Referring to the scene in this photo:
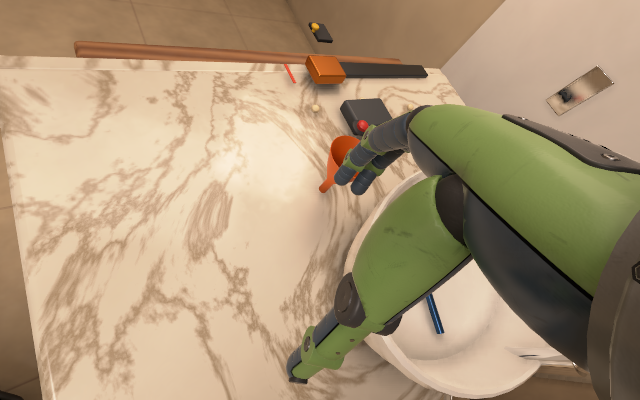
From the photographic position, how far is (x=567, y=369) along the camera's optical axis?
15.15 inches

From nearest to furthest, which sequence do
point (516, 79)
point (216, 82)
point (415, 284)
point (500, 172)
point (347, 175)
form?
point (500, 172), point (415, 284), point (347, 175), point (216, 82), point (516, 79)

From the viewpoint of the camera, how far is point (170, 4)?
1.71 m

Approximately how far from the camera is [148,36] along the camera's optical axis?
1537 millimetres

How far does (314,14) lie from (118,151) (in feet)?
6.84

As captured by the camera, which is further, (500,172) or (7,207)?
(7,207)

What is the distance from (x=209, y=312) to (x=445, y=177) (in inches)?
15.55

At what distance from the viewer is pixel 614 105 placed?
0.87 metres

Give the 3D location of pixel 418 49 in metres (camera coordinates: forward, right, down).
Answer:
(1.414, 0.522, -0.798)

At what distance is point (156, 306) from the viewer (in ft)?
1.18

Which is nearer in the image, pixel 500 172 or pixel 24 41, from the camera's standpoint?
pixel 500 172

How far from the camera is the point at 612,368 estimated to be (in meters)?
0.04

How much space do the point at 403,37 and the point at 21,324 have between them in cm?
201.9

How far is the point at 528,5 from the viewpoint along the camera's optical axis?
0.98 metres

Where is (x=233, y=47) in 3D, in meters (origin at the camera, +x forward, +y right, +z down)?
(1.779, -0.577, -1.017)

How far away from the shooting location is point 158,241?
0.39 metres

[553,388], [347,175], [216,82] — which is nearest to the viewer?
[347,175]

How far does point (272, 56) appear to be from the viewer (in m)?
0.76

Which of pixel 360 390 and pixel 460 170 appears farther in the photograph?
pixel 360 390

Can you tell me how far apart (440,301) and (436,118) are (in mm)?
512

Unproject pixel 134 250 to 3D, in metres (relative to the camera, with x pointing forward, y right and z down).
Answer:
(0.376, -0.261, 0.071)

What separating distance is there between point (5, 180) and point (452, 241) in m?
1.53

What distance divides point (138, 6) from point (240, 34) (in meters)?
0.59
